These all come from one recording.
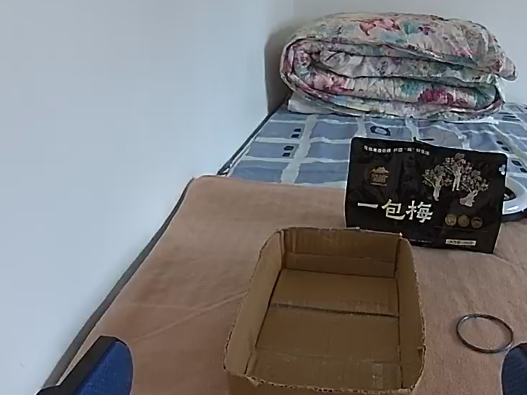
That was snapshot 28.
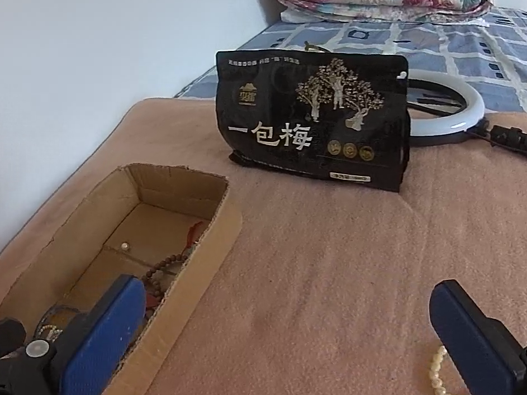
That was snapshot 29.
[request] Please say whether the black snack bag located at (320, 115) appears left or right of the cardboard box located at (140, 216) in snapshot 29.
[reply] Right
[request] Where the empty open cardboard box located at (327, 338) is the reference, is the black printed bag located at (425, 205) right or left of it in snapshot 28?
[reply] Right
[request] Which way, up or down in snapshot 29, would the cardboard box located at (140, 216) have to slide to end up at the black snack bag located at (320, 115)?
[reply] Up
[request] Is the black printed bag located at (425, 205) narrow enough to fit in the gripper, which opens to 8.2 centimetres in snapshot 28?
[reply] No
